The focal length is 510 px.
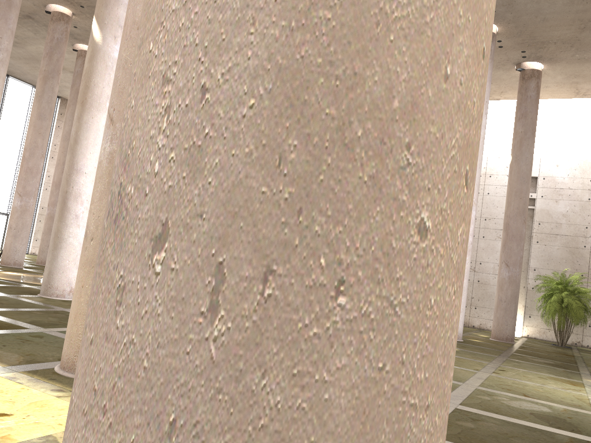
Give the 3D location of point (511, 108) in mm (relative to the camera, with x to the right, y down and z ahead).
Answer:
(10488, -5503, 24836)

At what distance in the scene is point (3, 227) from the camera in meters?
31.1

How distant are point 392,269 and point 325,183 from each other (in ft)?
0.59

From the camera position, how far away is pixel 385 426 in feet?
2.69

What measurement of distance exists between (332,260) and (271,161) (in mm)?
181

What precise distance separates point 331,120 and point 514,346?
18556 millimetres

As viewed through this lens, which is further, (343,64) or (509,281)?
(509,281)

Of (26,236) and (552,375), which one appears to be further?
(26,236)

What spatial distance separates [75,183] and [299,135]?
12.3m

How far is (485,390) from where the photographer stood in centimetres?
810

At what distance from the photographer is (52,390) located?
473 cm

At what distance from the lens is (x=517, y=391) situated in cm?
839

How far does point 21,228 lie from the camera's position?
64.8 ft

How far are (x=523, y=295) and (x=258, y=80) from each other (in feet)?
82.3

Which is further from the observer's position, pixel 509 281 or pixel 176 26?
pixel 509 281

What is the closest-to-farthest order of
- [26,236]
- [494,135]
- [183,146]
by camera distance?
[183,146]
[26,236]
[494,135]

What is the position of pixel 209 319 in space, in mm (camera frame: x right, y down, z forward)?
(-132, 150, 787)

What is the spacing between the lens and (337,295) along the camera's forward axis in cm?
80

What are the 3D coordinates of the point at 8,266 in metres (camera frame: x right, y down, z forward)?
(-10.89, 1.72, 19.42)

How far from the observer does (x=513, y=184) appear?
1908cm

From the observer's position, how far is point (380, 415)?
0.82 m

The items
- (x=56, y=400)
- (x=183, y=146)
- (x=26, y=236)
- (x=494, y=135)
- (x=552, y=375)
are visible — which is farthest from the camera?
(x=494, y=135)

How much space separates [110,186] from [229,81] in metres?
0.36
